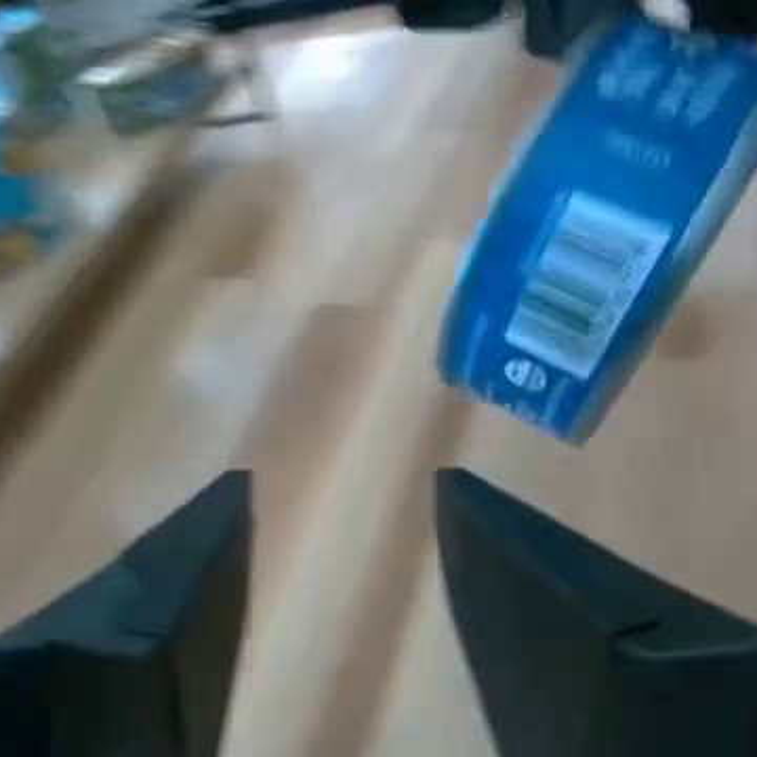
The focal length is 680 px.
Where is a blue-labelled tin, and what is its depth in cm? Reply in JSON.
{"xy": [625, 186], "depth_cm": 10.6}
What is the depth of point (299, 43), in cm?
58.6
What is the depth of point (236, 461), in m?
0.267
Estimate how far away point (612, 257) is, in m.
0.107
